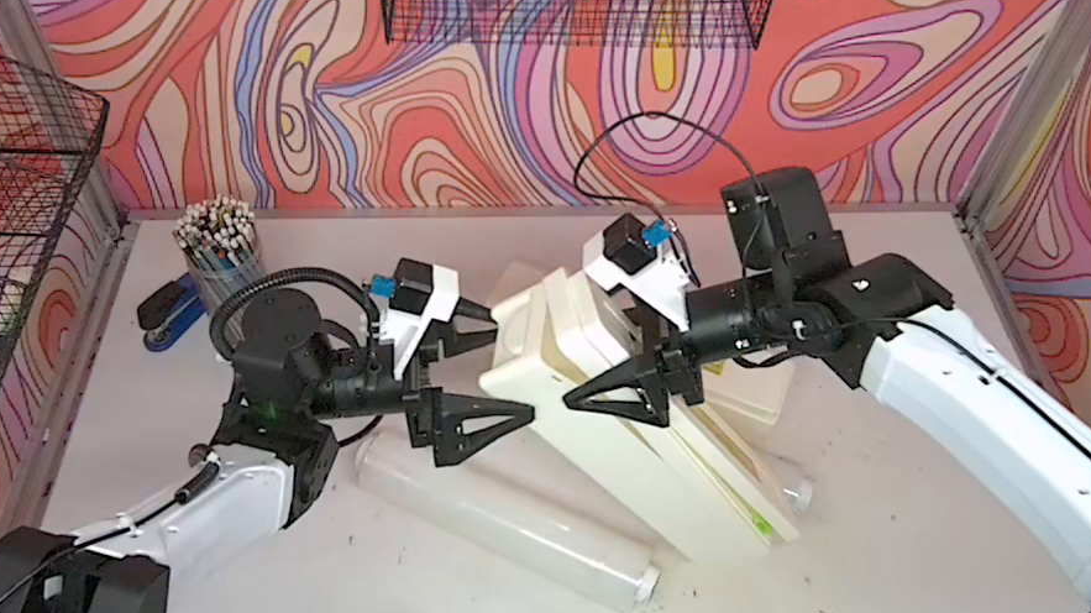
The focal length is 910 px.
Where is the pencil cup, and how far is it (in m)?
(218, 239), 0.950 m
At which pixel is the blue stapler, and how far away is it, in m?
(169, 308), 1.073 m
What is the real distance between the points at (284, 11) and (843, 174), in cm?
75.7
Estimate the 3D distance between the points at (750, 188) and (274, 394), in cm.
37.0
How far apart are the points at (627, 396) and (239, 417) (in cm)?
29.8
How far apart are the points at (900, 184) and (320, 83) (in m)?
0.793
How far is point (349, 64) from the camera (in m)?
1.096
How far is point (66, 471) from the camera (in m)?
0.994
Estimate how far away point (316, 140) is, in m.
1.175
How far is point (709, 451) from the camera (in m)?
0.736
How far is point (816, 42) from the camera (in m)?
1.085
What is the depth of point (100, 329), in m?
1.126
